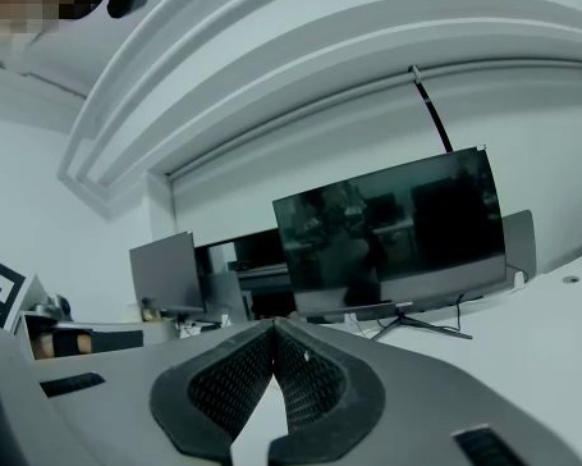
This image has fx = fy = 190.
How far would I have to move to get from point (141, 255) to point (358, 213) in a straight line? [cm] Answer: Best guess: 107.8 cm.
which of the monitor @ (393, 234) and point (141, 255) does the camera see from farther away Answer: Point (141, 255).
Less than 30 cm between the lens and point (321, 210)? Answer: No.
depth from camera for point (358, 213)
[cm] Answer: Maybe 48.4 cm.
